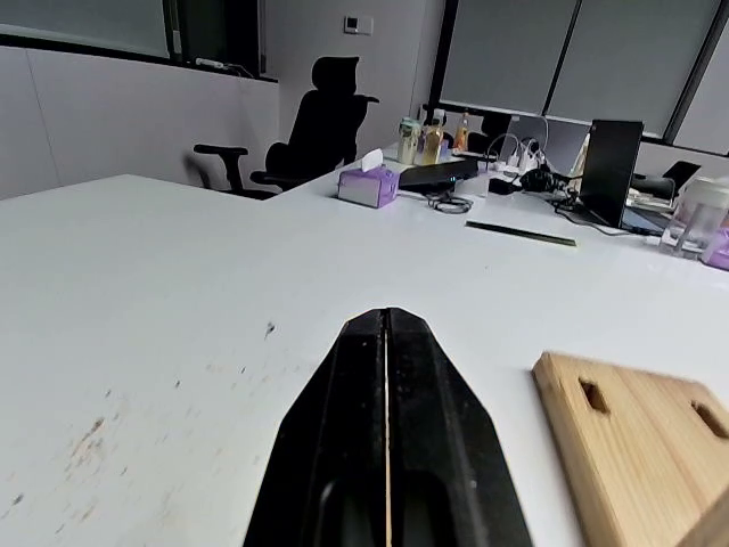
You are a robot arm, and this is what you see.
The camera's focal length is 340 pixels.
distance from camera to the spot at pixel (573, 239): 70 centimetres
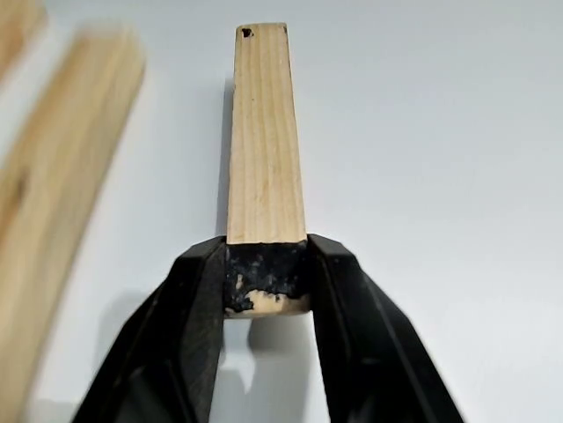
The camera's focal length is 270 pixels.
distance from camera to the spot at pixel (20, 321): 9 centimetres
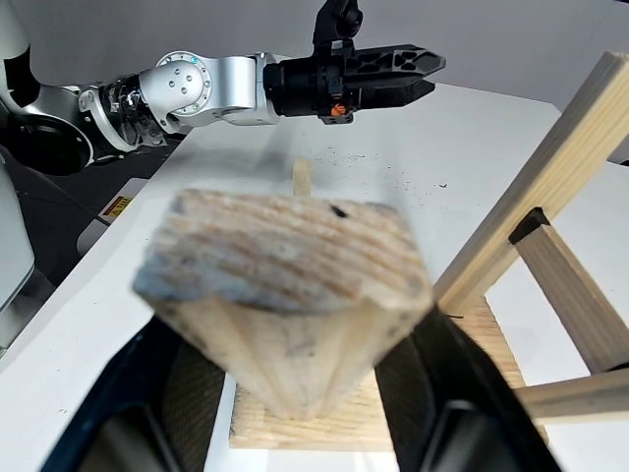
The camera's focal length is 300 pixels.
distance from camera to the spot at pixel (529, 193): 19 centimetres
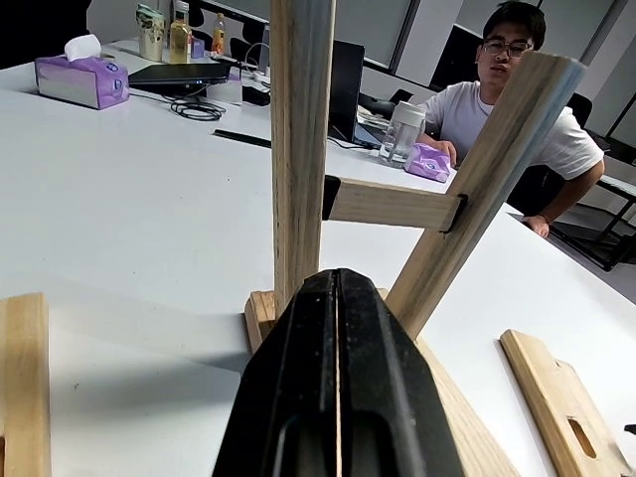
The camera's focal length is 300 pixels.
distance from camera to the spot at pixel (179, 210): 33 centimetres
